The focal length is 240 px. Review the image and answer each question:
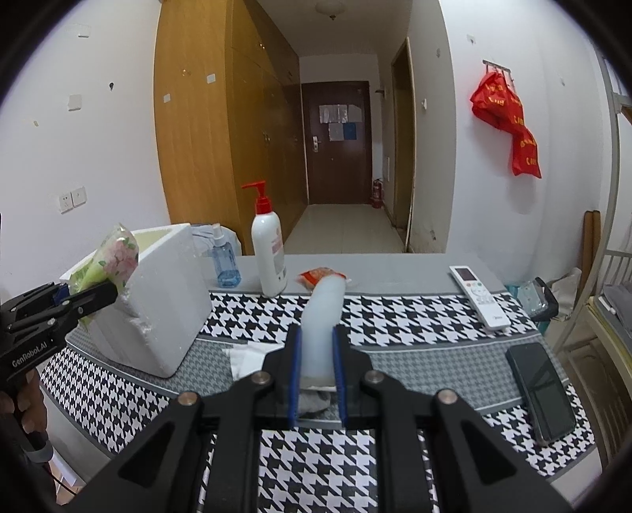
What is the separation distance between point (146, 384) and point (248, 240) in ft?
4.733

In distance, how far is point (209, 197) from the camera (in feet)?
4.635

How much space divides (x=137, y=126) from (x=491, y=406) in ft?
6.235

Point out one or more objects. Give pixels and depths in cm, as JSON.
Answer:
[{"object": "box", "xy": [158, 300], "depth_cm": 25.8}, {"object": "white foam roll", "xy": [322, 324], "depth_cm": 12.7}, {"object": "grey cloth", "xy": [314, 401], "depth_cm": 22.1}, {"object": "pump bottle", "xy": [269, 257], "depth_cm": 39.3}, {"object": "remote", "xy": [480, 296], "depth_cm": 34.9}, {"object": "blue spray bottle", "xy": [225, 263], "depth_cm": 44.7}]

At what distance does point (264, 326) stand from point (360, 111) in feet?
12.308

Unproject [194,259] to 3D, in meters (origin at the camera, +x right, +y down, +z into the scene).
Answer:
(-0.188, -0.014, 0.342)

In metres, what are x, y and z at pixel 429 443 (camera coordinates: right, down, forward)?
(0.035, 0.054, 0.054)

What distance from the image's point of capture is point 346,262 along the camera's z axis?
0.526m

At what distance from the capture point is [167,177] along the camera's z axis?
4.472ft

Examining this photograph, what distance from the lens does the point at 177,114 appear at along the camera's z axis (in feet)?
3.736

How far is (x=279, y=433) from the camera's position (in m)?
0.208

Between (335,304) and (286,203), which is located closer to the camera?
(335,304)

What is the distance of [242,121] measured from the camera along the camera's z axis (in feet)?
4.421

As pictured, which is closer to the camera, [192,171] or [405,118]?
[192,171]

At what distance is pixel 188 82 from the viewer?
102.5 cm

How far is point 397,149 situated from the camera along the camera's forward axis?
236.1cm

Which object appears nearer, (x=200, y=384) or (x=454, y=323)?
(x=200, y=384)

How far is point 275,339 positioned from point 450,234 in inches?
49.24
